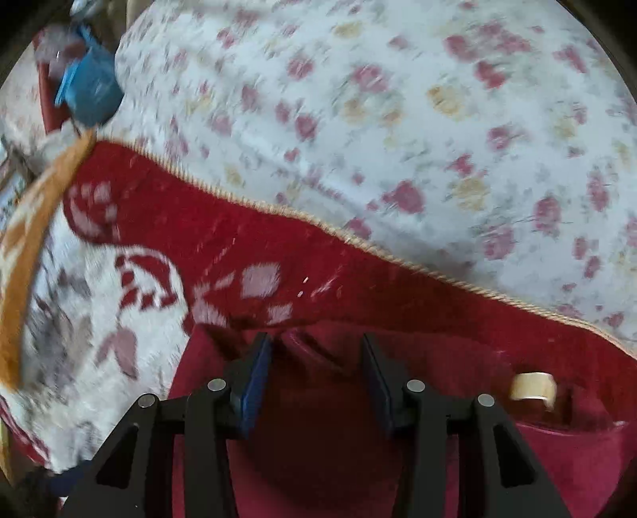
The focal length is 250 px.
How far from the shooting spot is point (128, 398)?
123 millimetres

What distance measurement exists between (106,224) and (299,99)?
24.4 cm

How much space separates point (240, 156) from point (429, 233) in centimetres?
18.3

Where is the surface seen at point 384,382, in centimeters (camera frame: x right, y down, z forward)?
(2.5, 3.9, 8.0)

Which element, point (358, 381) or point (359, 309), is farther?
point (359, 309)

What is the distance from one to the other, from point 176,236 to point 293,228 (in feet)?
0.409

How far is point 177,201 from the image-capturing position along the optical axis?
0.771ft

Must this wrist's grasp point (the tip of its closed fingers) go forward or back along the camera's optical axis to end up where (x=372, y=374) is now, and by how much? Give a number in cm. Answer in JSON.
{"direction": "back", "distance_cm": 3.9}

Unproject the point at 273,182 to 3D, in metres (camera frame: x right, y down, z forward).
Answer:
(-0.037, -0.084, 0.210)

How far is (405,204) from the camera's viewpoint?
0.164 m

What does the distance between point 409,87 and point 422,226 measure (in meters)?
0.104

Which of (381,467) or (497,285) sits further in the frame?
(497,285)

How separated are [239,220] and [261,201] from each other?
3.0cm

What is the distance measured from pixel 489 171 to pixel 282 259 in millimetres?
163

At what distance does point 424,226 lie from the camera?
0.165 m

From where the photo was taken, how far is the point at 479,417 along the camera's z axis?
5.4 cm

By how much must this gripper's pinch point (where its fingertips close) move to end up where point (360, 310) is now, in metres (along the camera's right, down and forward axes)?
(0.030, -0.012, 0.033)

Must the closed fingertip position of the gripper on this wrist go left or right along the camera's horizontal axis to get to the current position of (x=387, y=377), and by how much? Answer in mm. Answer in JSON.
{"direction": "right", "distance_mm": 26}

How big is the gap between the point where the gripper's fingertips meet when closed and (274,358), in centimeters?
2.4

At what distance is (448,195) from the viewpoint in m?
0.144

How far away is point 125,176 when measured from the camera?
0.214 m

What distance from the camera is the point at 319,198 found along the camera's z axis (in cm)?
19.8

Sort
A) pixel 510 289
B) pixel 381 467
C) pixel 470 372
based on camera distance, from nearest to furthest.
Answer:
pixel 381 467 → pixel 470 372 → pixel 510 289

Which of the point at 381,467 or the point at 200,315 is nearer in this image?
the point at 381,467

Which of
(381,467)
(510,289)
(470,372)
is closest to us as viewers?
(381,467)

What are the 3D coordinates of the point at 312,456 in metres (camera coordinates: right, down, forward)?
(-0.001, 0.084, 0.090)

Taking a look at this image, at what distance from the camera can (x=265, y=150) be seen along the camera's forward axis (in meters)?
0.194
